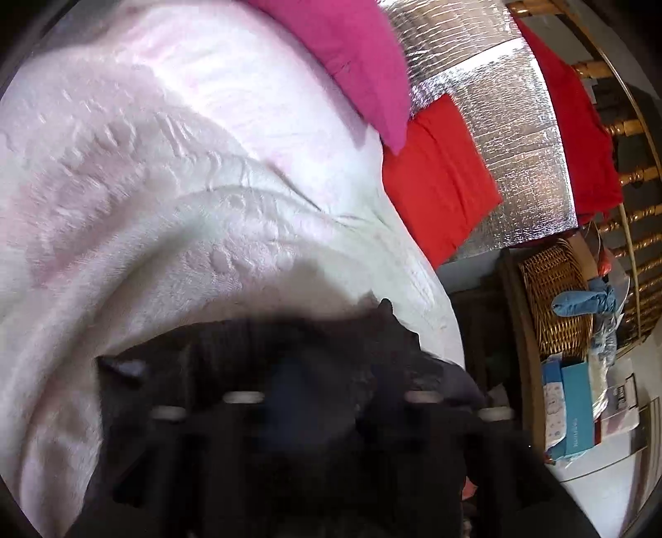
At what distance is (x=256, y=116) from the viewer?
220 millimetres

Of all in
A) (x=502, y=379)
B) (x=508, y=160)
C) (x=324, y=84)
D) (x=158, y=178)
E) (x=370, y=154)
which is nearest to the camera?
(x=158, y=178)

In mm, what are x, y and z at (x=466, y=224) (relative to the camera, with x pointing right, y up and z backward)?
(399, 177, -650)

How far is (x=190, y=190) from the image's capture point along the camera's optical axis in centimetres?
15.5

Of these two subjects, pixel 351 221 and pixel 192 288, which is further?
pixel 351 221

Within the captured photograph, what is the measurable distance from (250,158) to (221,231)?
0.10m

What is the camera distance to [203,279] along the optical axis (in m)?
0.15

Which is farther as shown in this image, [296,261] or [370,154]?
[370,154]

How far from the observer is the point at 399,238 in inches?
17.90

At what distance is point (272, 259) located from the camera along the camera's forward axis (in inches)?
8.25

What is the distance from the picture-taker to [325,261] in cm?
26.8

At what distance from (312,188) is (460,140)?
1.746ft

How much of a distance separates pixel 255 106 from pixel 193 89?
2.95 inches

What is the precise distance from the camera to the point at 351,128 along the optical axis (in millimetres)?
283

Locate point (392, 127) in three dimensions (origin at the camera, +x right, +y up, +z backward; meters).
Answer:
(0.072, 0.184, -0.250)

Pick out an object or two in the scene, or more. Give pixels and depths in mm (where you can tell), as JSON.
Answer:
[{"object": "black garment", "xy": [232, 352]}, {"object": "pale pink-white textured blanket", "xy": [145, 186], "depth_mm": 125}, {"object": "silver foil sheet", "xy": [497, 83]}, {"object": "wicker basket", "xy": [555, 302]}, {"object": "folded red cloth", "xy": [439, 174], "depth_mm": 556}, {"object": "magenta cloth", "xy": [352, 62]}]

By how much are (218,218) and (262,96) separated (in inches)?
6.19

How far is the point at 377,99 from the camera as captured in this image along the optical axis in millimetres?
225
